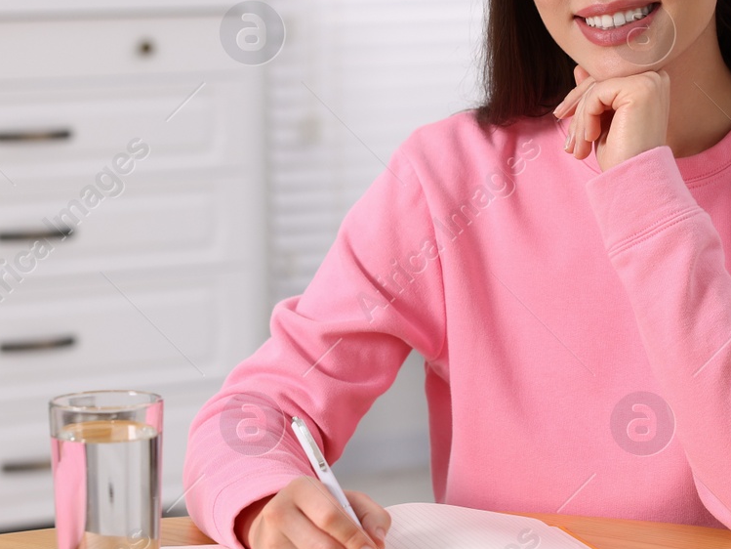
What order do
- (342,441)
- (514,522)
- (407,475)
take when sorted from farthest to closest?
1. (407,475)
2. (342,441)
3. (514,522)

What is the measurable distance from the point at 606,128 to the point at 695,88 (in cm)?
18

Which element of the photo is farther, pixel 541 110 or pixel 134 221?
pixel 134 221

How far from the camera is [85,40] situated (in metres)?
3.46

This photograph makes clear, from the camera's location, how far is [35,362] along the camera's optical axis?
350cm

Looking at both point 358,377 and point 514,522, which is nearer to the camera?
point 514,522

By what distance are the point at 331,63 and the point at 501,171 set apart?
261cm

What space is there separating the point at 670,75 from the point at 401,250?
0.33 m

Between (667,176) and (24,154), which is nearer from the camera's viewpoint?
(667,176)

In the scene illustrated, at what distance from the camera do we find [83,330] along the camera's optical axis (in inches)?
139

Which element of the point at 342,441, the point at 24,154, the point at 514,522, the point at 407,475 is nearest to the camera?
the point at 514,522

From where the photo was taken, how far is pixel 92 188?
11.5ft

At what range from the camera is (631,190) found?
1342mm

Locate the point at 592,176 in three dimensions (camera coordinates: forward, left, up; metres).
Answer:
(1.49, -0.21, 0.09)

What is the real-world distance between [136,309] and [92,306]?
95 millimetres

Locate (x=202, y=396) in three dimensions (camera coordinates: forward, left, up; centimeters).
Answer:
(366, 37, -27)

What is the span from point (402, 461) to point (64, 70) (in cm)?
149

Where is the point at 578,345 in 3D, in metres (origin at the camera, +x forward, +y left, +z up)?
(1.54, -0.20, -0.07)

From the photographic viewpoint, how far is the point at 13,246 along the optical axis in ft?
11.3

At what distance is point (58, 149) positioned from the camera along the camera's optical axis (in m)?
3.46

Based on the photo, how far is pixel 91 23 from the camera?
346cm

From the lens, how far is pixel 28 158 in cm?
344

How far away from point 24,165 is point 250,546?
2300mm
